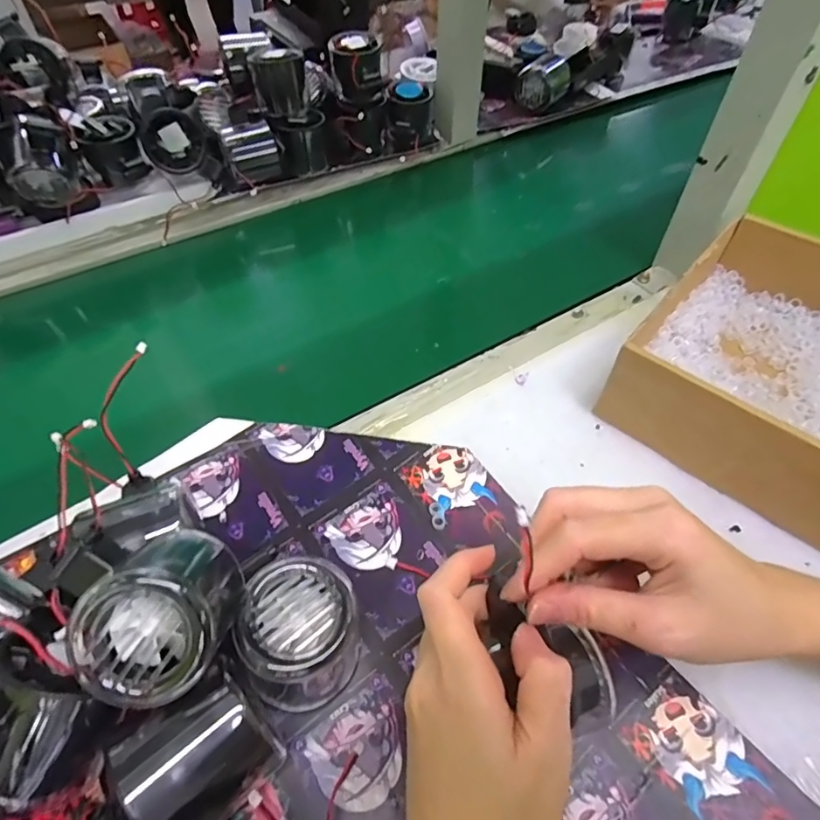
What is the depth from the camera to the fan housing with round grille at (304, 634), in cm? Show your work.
Edge pixels: (296, 555), (296, 713)
True span across the line of sight ≈ 7.8 cm
Span in the image = 713 - 555 = 158 px
Focal length ≈ 500 px
Depth = focal length * true span / span in the image = 500 * 7.8 / 158 = 24.7 cm
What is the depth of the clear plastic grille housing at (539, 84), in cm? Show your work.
Edge pixels: (542, 55), (542, 112)
True span across the line of sight ≈ 7.8 cm
Span in the image = 112 - 55 = 57 px
Depth = focal length * true span / span in the image = 500 * 7.8 / 57 = 68.4 cm
